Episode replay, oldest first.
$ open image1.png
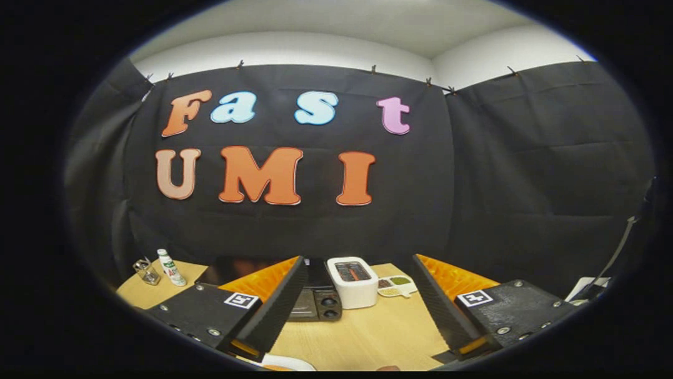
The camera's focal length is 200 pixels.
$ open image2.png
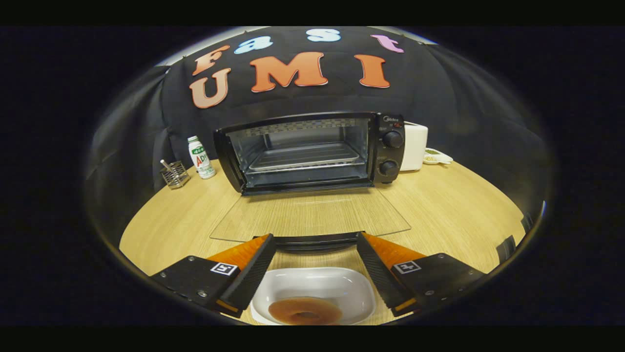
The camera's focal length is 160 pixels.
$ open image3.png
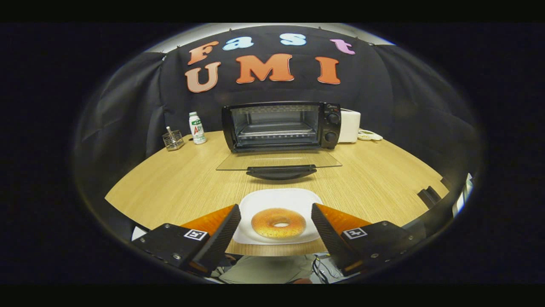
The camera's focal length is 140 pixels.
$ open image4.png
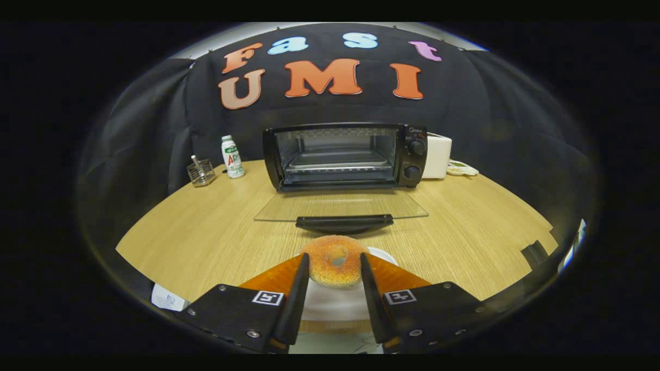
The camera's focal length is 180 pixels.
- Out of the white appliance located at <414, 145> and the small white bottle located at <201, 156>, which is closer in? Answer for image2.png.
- The closer one is the white appliance.
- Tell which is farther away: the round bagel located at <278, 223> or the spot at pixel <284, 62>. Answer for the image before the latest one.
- Probably the spot at pixel <284, 62>.
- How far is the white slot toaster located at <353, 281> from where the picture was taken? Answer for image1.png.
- Looks like 21.1 inches.
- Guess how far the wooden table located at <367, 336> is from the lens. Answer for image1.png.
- 15.8 inches or so.
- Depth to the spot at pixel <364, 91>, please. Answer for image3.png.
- It's roughly 28.2 inches from the lens.
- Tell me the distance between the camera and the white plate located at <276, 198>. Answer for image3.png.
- Close to 10.0 inches.
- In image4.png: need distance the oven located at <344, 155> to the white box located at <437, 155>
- Somewhere around 10.5 inches.
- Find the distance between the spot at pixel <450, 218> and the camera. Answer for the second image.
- Maybe 8.3 inches.
